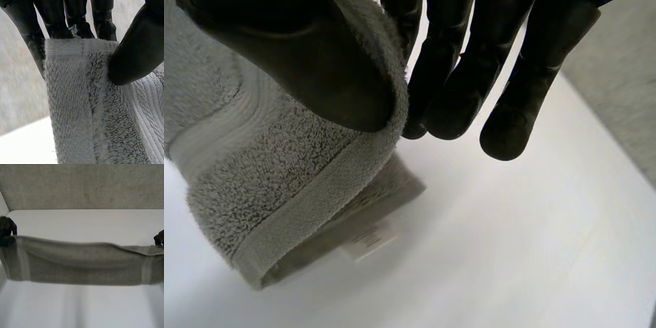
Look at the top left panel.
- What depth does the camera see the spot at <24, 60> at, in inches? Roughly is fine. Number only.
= 24
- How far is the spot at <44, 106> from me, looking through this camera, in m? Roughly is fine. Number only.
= 0.65
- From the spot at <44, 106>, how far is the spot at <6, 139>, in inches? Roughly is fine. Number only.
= 7
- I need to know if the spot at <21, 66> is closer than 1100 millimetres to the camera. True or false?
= true
